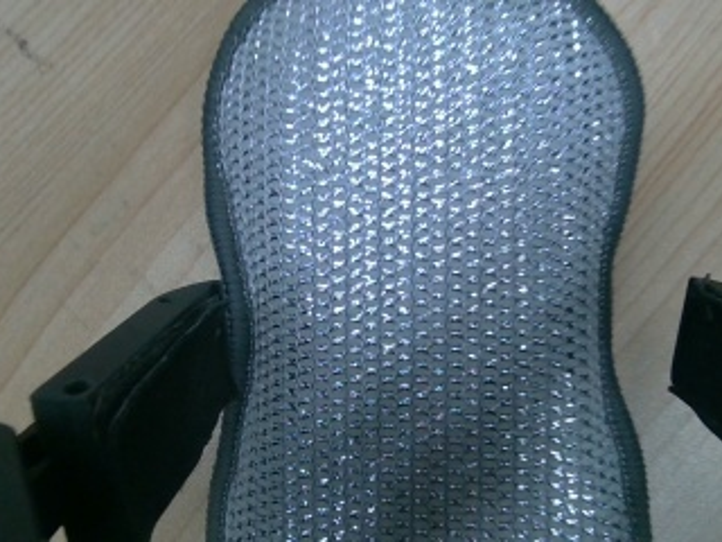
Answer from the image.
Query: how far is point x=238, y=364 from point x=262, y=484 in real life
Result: ~1.2 inches
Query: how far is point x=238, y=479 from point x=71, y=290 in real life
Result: ~2.7 inches
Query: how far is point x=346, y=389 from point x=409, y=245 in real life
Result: ~1.3 inches
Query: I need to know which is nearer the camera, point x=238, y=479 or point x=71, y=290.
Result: point x=238, y=479
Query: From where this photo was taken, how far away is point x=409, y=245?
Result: ~4.0 inches
